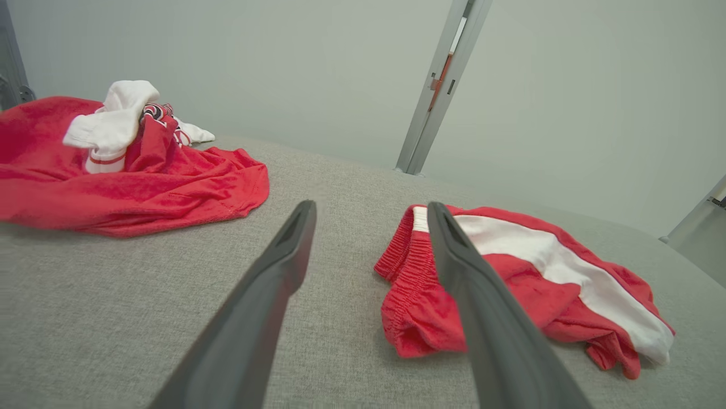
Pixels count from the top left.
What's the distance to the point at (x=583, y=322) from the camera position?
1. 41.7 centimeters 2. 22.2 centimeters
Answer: 2
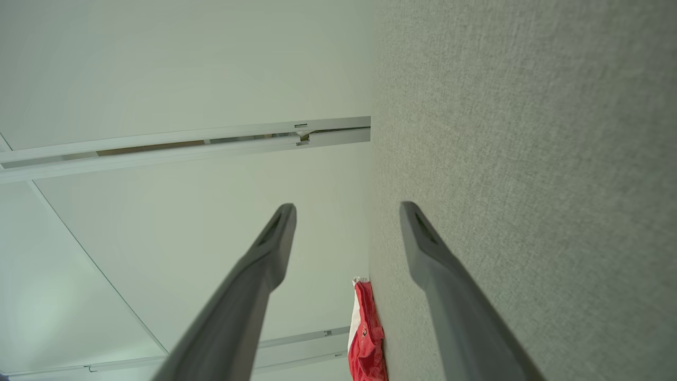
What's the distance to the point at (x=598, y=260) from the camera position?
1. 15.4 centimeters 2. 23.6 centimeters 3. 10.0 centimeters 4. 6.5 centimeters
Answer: 3
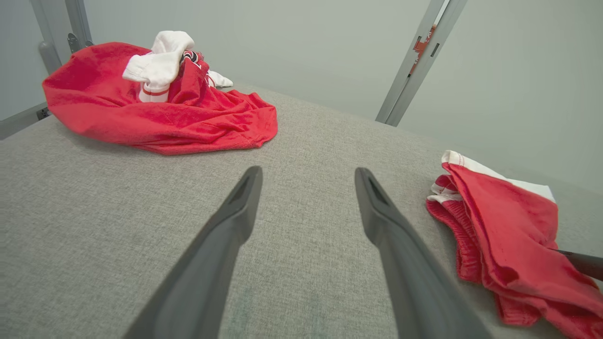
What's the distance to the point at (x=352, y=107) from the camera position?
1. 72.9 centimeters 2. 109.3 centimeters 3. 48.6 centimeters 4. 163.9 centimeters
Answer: 1
